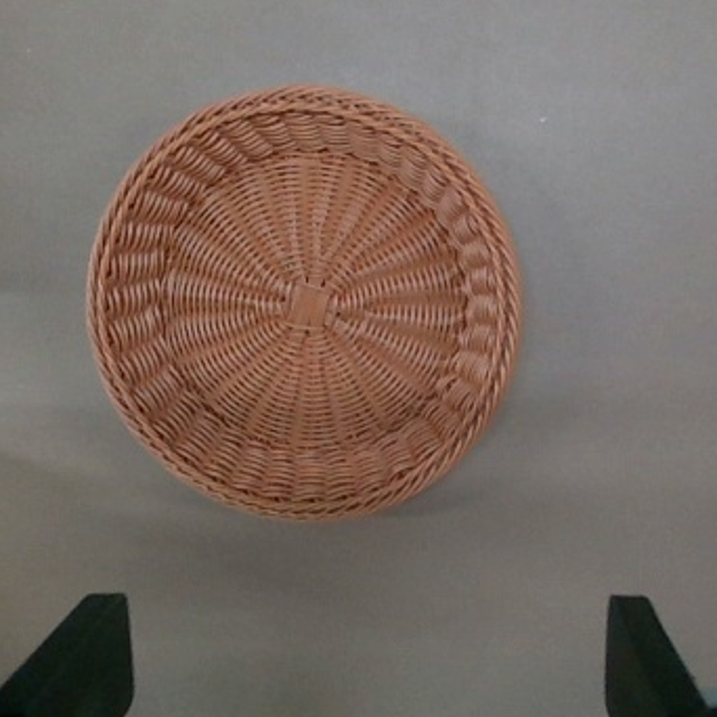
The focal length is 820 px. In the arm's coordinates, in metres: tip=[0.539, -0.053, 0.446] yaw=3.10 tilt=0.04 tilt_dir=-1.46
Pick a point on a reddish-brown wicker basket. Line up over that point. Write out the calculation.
Reddish-brown wicker basket: pixel (305, 298)
Going straight down, the gripper lands at: (419, 343)
Offset right in the image ≈ -0.083 m
Offset up in the image ≈ 0.034 m
Image right, in the arm's axes = (cos(yaw), sin(yaw)) = (cos(3.10), sin(3.10)) = (-0.999, 0.042)
Image up, in the arm's axes = (-sin(yaw), cos(yaw)) = (-0.042, -0.999)
Move = offset right * image right + offset up * image up = -0.083 * (-0.999, 0.042) + 0.034 * (-0.042, -0.999) = (0.081, -0.037) m
Target = tip + move = (0.539, -0.053) + (0.081, -0.037) = (0.620, -0.090) m
Distance to move = sqrt(0.081^2 + (-0.037)^2) = 0.089 m
Lined up to begin with (within 0.02 m)? 0.089 >= 0.02, so no
